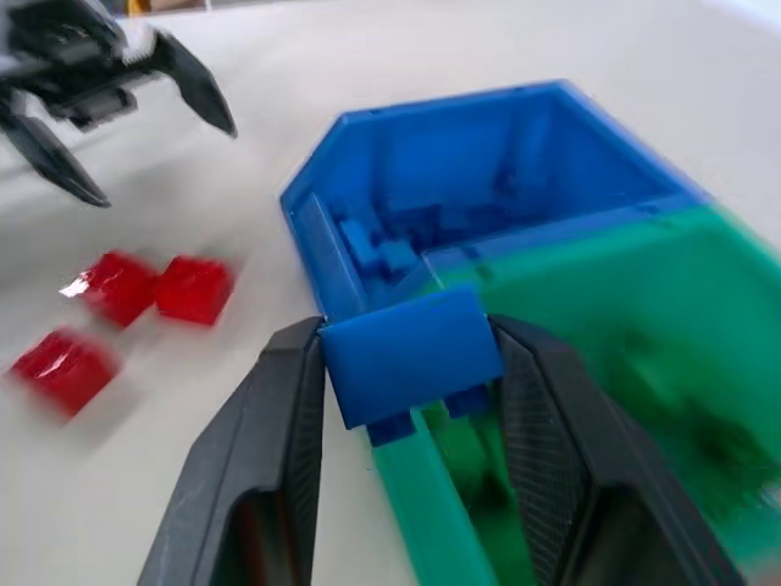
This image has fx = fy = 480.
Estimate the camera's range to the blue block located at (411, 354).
92 millimeters
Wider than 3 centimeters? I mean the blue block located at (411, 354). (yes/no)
no
